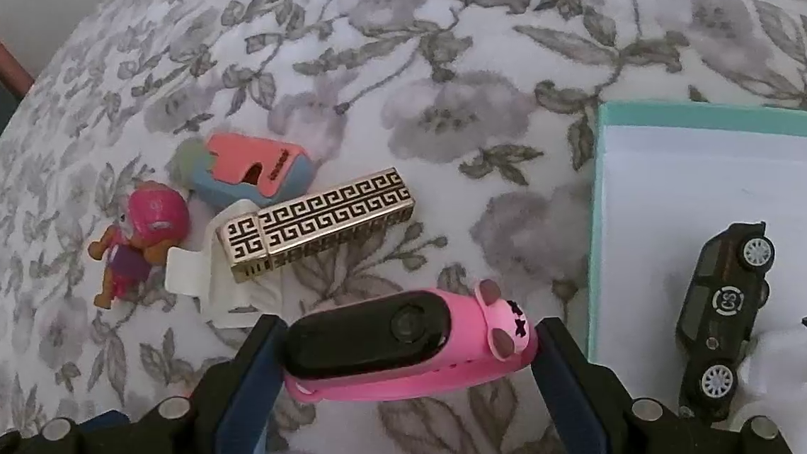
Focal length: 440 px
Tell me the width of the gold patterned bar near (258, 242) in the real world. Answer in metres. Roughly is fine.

I'd say 0.02 m.

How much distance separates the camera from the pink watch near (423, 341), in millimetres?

Its depth is about 89 mm.

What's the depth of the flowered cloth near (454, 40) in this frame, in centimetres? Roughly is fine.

Roughly 24 cm.

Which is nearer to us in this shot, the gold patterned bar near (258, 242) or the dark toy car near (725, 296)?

Going with the dark toy car.

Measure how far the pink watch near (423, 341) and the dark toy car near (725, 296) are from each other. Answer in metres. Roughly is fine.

They're about 0.10 m apart.

